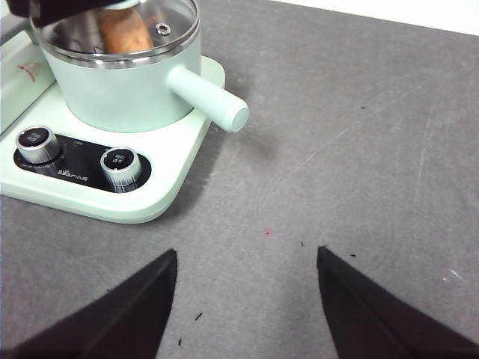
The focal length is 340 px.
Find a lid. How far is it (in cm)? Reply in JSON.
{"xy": [122, 35], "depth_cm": 32.9}
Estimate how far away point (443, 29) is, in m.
0.664
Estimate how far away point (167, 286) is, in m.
0.108
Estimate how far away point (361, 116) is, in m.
0.485
